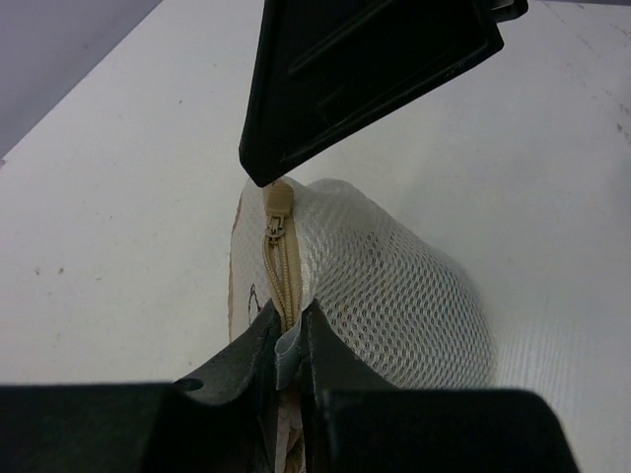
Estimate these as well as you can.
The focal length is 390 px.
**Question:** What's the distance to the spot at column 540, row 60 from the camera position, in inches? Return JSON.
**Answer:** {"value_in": 16.9}

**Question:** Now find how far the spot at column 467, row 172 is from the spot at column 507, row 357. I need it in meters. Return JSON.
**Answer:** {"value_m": 0.174}

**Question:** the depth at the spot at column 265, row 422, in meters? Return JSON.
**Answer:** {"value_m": 0.092}

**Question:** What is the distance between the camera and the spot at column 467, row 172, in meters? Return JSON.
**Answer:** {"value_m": 0.367}

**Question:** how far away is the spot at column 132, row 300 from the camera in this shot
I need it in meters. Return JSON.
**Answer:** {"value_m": 0.353}

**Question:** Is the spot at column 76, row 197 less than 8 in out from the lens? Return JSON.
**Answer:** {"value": false}

